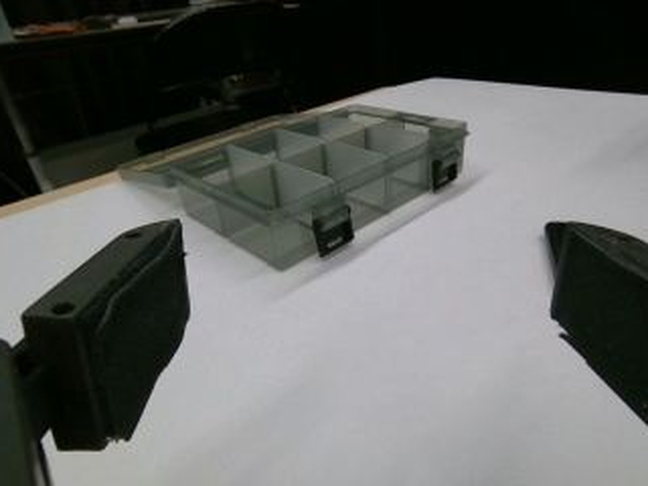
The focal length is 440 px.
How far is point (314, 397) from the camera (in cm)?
17.8
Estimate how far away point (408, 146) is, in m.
0.334
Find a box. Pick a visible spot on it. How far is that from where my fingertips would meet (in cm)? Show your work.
Where the fingertips would meet: at (377, 272), depth ≈ 11.4 cm
Box: at (290, 179), depth ≈ 29.5 cm
Ahead = object depth - fingertip depth = 29.5 - 11.4 = 18.1 cm
Right of the fingertips ≈ -4.3 cm
Down from the fingertips ≈ -5.0 cm
Distance = √(ahead² + right² + down²) = √(18.1² + (-4.3)² + (-5.0)²) = 19.3 cm
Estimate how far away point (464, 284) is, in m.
0.236
